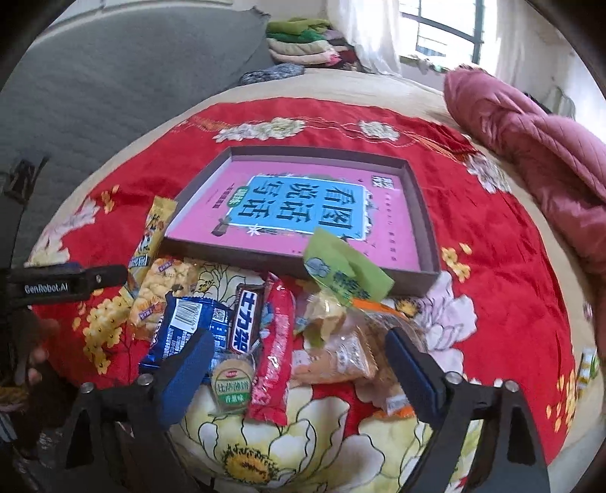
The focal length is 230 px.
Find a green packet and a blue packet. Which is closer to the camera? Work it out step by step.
Green packet: pixel (333, 262), depth ~ 18.4 cm
Blue packet: pixel (188, 314), depth ~ 15.9 cm
Depths: 15.9 < 18.4
Closer to the camera: blue packet
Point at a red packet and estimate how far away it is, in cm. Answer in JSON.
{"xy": [270, 384], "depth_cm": 12.7}
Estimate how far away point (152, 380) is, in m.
0.065
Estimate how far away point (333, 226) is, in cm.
25.7
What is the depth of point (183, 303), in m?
0.161
